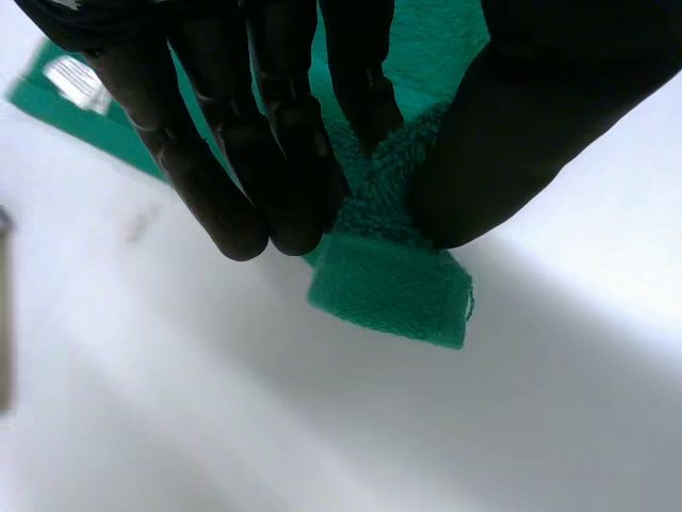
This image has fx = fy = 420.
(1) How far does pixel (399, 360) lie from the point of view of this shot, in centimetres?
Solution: 22.2 cm
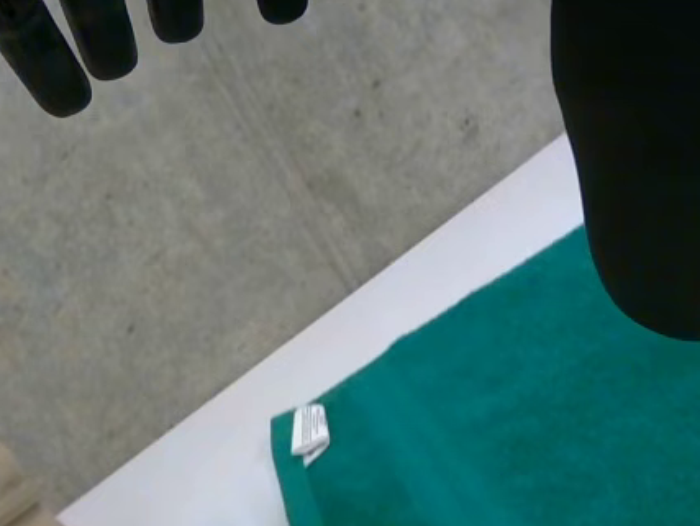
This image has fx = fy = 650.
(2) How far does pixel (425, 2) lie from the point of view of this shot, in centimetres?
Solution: 69.5 cm
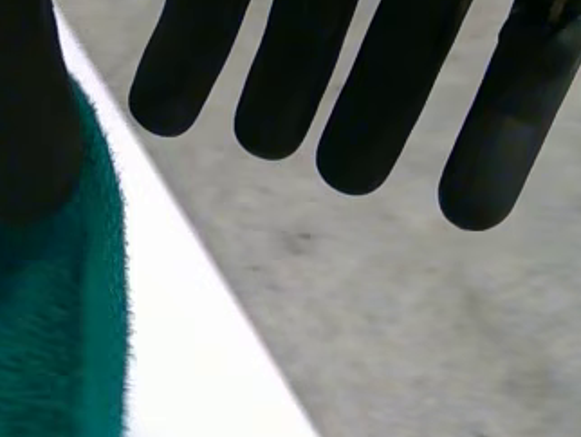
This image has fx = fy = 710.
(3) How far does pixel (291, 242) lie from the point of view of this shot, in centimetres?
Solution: 57.5 cm
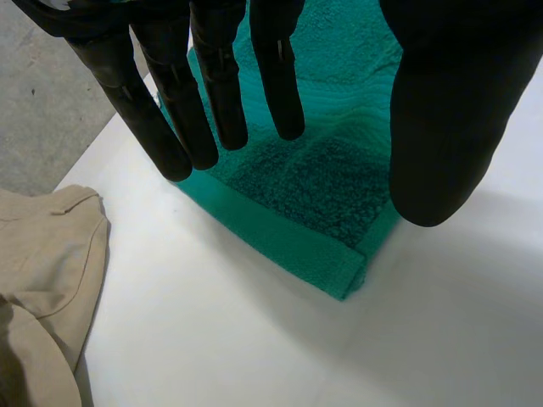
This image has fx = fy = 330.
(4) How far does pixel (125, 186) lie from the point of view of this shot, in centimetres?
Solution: 29.9 cm
